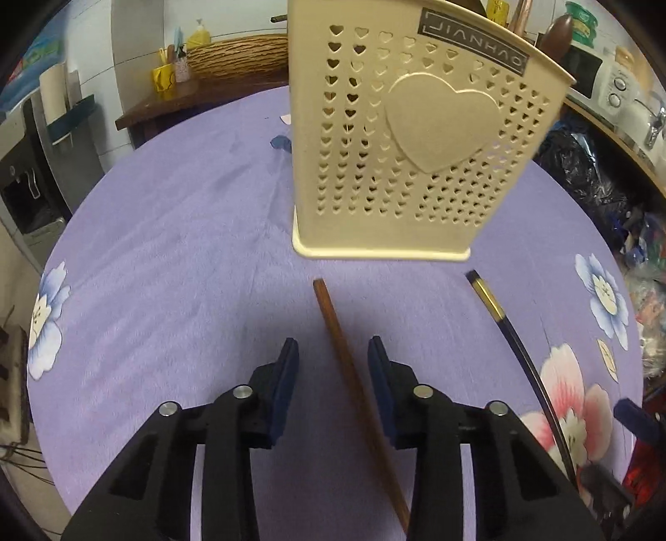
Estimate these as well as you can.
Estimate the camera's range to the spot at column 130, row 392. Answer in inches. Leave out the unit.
3.9
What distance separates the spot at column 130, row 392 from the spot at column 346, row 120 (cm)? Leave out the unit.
17.6
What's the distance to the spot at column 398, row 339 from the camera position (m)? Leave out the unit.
0.137
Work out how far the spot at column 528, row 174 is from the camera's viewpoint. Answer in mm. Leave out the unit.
303
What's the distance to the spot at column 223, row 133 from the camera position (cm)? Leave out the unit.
26.5
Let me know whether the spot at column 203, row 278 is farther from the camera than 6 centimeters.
Yes
